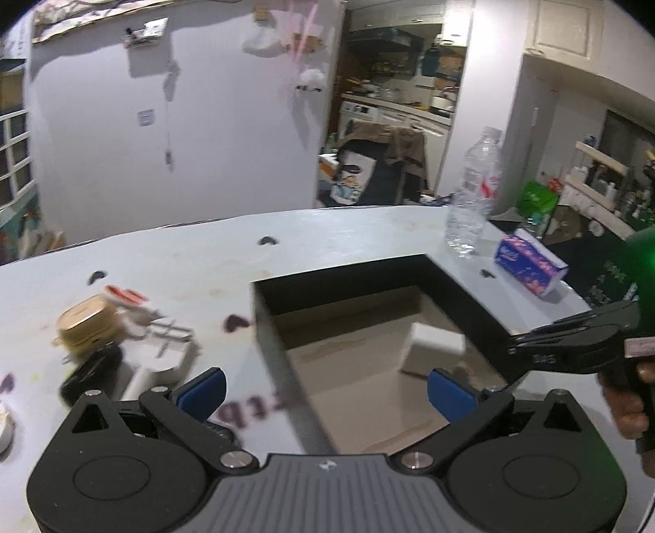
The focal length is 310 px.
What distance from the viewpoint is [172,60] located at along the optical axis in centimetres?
67.7

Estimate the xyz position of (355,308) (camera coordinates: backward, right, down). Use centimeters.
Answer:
(-33.5, 3.1, 1.1)

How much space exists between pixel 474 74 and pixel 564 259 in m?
1.25

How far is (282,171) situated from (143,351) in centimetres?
105.1

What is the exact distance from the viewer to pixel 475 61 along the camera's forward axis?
1.32 meters

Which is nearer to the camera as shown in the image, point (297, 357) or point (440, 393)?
point (440, 393)

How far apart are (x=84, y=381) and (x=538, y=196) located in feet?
7.18

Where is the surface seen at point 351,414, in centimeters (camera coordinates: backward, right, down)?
(-24.5, 2.0, 9.6)

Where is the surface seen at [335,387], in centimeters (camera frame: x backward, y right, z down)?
(-26.4, 0.8, 7.8)

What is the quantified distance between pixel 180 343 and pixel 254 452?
0.398 ft

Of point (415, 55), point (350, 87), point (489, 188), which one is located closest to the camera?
point (489, 188)

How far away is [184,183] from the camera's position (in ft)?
3.24

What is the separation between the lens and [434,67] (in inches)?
82.74

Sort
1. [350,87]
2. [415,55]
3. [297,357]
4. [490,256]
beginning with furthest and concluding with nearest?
[350,87] > [415,55] > [490,256] > [297,357]

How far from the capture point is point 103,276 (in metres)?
0.34

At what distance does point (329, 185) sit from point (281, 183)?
25.5cm

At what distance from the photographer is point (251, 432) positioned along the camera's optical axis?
22.1 centimetres

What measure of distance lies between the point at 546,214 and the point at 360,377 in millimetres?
1838

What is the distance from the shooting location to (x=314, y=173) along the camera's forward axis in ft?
3.94

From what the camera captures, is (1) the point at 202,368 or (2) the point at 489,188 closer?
(1) the point at 202,368

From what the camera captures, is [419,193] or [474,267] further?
[419,193]

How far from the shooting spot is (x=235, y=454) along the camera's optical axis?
0.206ft

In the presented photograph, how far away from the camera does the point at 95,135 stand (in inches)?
27.94
